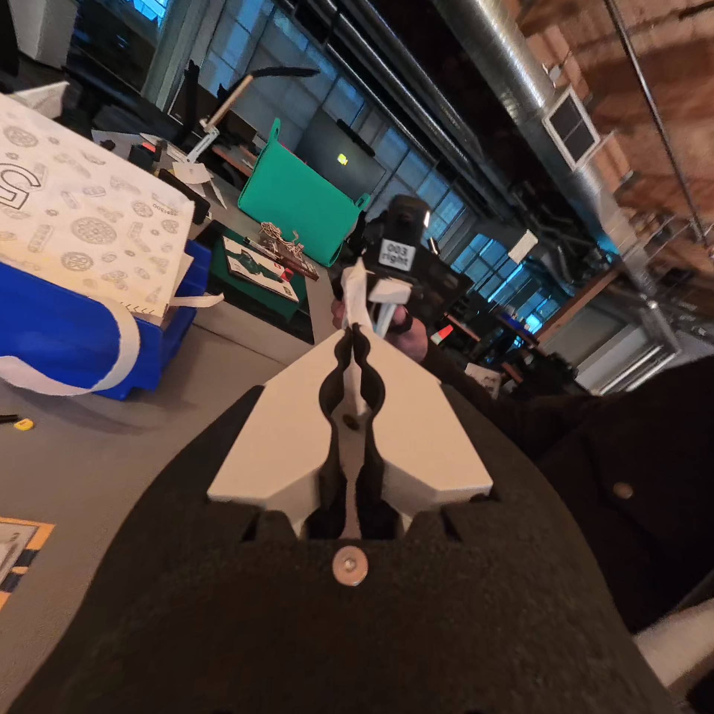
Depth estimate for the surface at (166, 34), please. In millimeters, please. 4911
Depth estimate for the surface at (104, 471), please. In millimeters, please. 232
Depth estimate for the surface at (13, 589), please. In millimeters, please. 165
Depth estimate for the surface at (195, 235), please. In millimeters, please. 676
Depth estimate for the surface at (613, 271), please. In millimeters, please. 4401
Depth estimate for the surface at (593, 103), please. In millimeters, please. 3361
